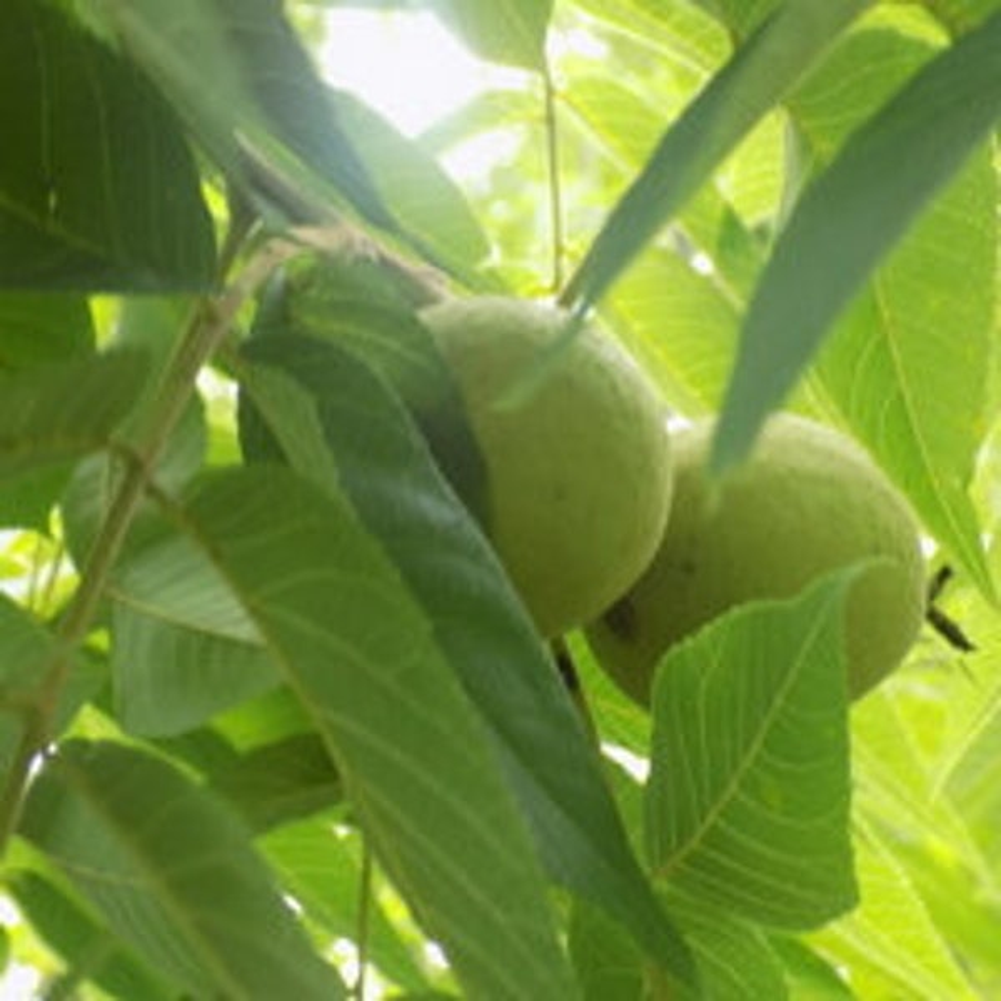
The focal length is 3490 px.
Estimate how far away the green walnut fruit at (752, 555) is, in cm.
64.5
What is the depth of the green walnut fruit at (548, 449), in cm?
58.8
